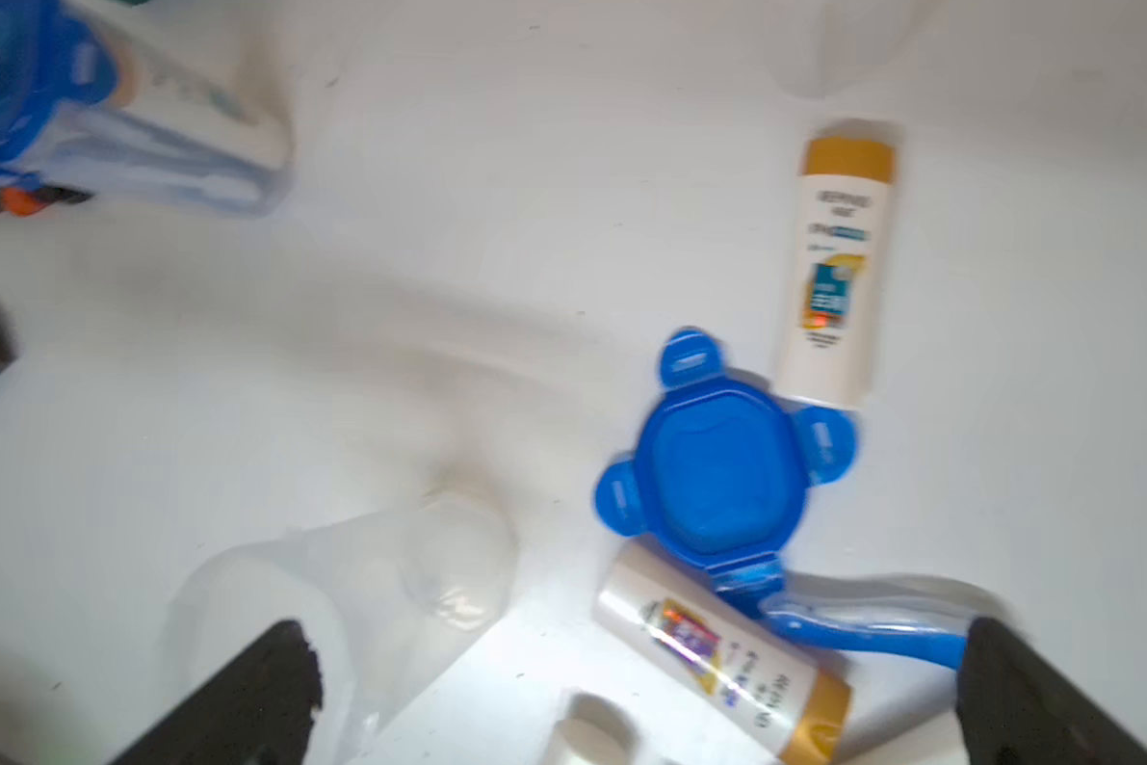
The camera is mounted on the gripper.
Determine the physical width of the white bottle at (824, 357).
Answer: 4.1 cm.
